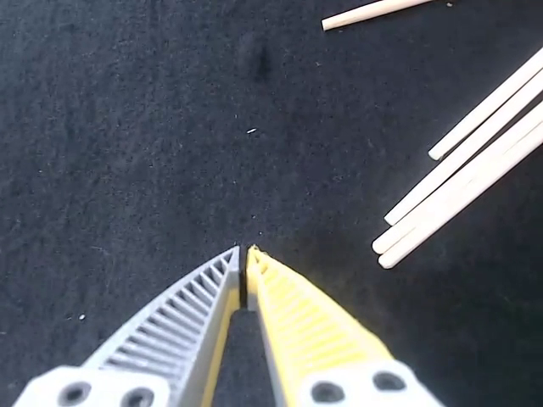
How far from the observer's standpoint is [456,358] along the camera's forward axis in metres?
0.132

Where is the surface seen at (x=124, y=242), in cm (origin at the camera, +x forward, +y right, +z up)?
(17.6, -6.3, -2.0)

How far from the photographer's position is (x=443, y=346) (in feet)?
0.438

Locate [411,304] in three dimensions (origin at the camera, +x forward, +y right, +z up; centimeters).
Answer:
(14.0, 5.4, -3.8)

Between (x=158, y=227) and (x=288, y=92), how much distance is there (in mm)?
85

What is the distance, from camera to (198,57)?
0.640 ft

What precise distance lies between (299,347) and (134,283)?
0.103 meters

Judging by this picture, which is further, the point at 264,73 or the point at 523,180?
the point at 264,73

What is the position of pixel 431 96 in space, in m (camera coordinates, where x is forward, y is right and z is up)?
(0.160, 0.070, 0.042)

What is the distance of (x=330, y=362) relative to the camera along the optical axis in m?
0.083

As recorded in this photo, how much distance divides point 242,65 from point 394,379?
0.504 ft

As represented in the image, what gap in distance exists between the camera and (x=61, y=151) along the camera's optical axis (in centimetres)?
20.0

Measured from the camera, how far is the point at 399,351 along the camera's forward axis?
13.6 cm

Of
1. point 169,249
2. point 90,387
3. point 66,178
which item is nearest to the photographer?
point 90,387

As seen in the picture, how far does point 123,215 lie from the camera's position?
0.590ft

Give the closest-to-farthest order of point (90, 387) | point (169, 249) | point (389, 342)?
point (90, 387), point (389, 342), point (169, 249)

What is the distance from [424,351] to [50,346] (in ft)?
0.507

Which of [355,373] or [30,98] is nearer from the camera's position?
[355,373]

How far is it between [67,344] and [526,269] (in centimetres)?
18.4

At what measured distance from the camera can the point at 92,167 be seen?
0.192 m

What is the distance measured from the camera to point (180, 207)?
0.569 feet

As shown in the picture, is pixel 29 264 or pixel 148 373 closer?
pixel 148 373

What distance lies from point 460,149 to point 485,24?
5.9 centimetres
